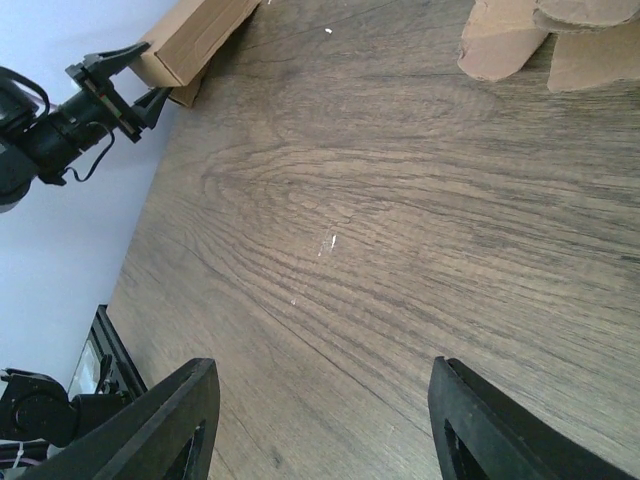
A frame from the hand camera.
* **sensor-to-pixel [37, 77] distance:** 0.61 m.
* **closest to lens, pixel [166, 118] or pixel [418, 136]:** Pixel [418, 136].
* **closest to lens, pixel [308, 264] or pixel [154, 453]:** Pixel [154, 453].
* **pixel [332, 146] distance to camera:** 0.35 m.
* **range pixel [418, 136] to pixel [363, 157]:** 0.05 m.
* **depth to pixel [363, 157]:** 0.32 m.
